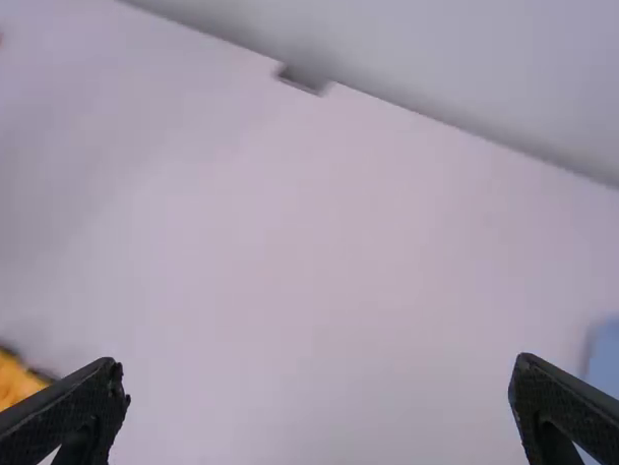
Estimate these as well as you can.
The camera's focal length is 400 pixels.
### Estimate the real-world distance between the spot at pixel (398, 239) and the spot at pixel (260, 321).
142 mm

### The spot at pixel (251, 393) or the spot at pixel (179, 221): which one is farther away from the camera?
The spot at pixel (179, 221)

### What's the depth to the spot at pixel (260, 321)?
327 mm

